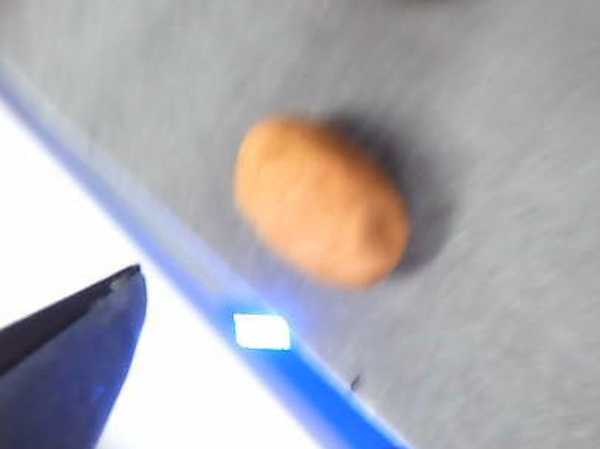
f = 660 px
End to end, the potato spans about 0.093 m.
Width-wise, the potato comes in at 0.061 m.
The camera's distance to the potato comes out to 0.285 m.
